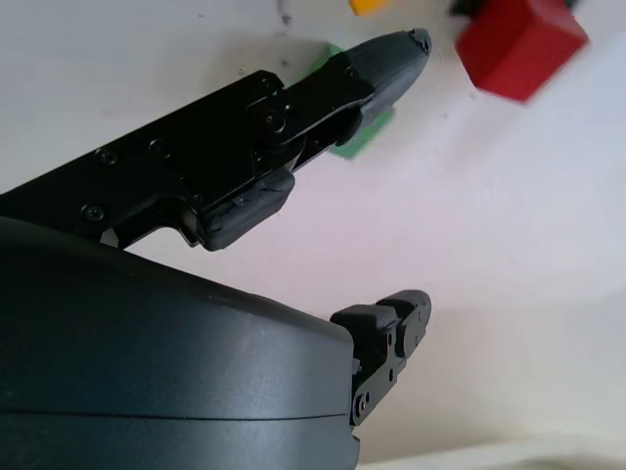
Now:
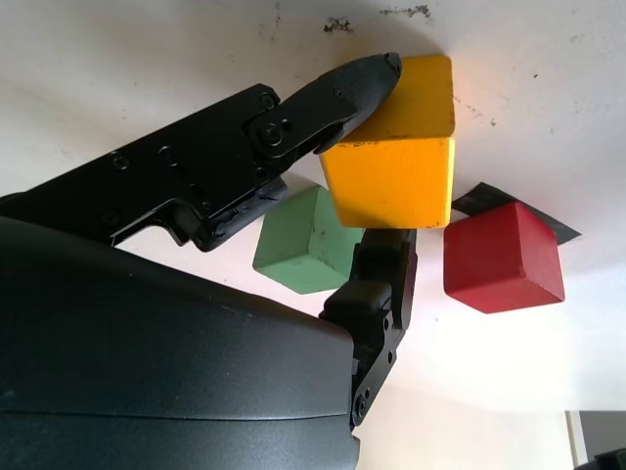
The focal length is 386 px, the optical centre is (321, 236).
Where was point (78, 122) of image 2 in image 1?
[117, 64]
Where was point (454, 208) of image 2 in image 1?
[455, 15]
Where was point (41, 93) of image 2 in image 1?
[82, 42]
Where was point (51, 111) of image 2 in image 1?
[93, 60]
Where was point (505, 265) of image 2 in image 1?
[518, 26]
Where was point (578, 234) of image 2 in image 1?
out of view
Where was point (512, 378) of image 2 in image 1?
[590, 244]
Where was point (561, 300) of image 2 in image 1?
[586, 42]
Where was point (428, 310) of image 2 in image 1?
[477, 175]
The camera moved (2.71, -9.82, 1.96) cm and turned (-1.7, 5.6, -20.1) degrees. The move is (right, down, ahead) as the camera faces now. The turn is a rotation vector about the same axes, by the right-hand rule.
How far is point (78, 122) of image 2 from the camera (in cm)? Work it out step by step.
Same point in image 1: (117, 64)
Lens distortion: small
Without the rotation = (117, 64) rotated by (1.7, -5.6, 20.1) degrees = (143, -30)
Shift in y = -30 - 122 = -152 px
Pixels from centre = -30 - 236 = -266 px
Depth = (focal length * move down - pixels from centre * move ahead) / shift = (386 * (-9.82) - (-266) * 1.96) / (-152) = (-3790.52 - (-521.36)) / (-152) = -3269.16 / (-152) = 21.5 cm
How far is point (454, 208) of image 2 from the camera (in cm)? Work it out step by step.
Same point in image 1: (455, 15)
Lens distortion: small
Without the rotation = (455, 15) rotated by (1.7, -5.6, 20.1) degrees = (484, 61)
Shift in y = 61 - 208 = -147 px
Pixels from centre = 61 - 236 = -175 px
Depth = (focal length * move down - pixels from centre * move ahead) / shift = (386 * (-9.82) - (-175) * 1.96) / (-147) = (-3790.52 - (-343)) / (-147) = -3447.52 / (-147) = 23.5 cm
